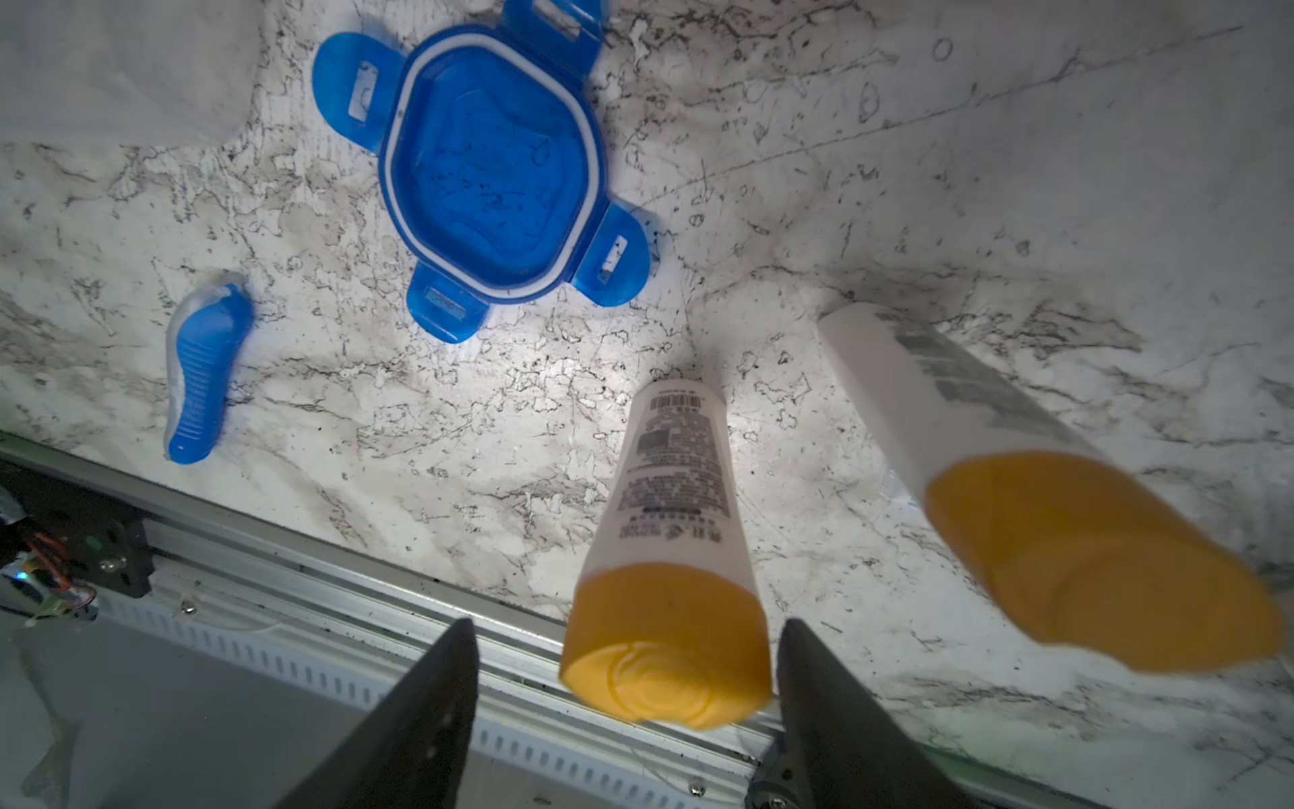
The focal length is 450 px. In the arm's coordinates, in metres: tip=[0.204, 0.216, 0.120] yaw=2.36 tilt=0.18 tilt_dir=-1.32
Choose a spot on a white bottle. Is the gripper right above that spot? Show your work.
White bottle: at (664, 476)
Where the gripper would land: (633, 650)
Offset right in the image ≈ 0.002 m
Offset up in the image ≈ 0.016 m
Image right, in the arm's axes = (cos(yaw), sin(yaw)) = (cos(2.36), sin(2.36)) = (-0.710, 0.704)
Image up, in the arm's axes = (-sin(yaw), cos(yaw)) = (-0.704, -0.710)
Move = offset right × image right + offset up × image up = 0.002 × (-0.710, 0.704) + 0.016 × (-0.704, -0.710) = (-0.013, -0.010) m
Target = tip + move = (0.204, 0.216) + (-0.013, -0.010) = (0.191, 0.206) m
Length of the move = √((-0.013)² + (-0.010)²) = 0.016 m
Lined up (within 0.02 m)? 0.016 < 0.02, so yes
